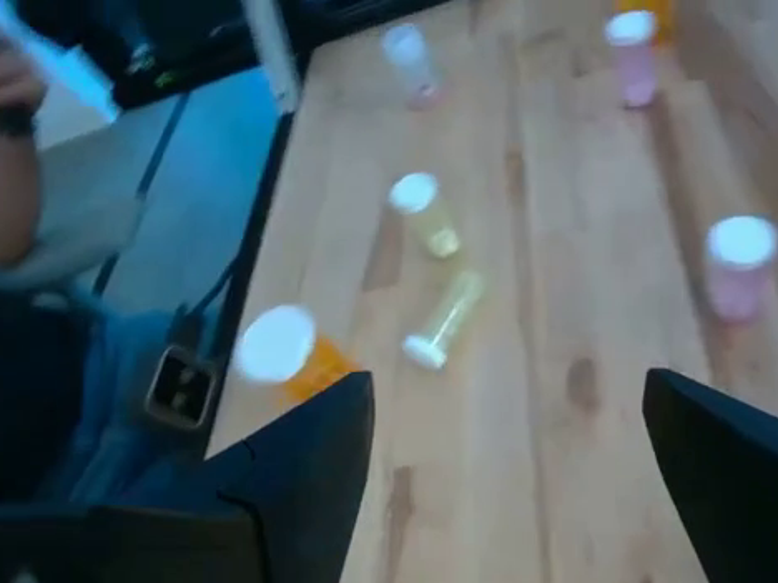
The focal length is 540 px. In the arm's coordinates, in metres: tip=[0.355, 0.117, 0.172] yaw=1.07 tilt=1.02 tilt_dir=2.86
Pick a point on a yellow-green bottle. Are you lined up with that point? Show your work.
Yellow-green bottle: pixel (449, 316)
Where the gripper would land, going straight down: (618, 558)
Gap right in the picture: about -0.079 m
Gap up in the picture: about 0.139 m
Picture right, in the arm's axes = (cos(yaw), sin(yaw)) = (cos(1.07), sin(1.07)) = (0.480, 0.877)
Picture up, in the arm's axes = (-sin(yaw), cos(yaw)) = (-0.877, 0.480)
Move = gap right * picture right + gap up * picture up = -0.079 * (0.480, 0.877) + 0.139 * (-0.877, 0.480) = (-0.160, -0.003) m
Target = tip + move = (0.355, 0.117) + (-0.160, -0.003) = (0.195, 0.114) m
Distance to move = sqrt((-0.160)^2 + (-0.003)^2) = 0.160 m
Lined up (within 0.02 m)? 0.160 >= 0.02, so no
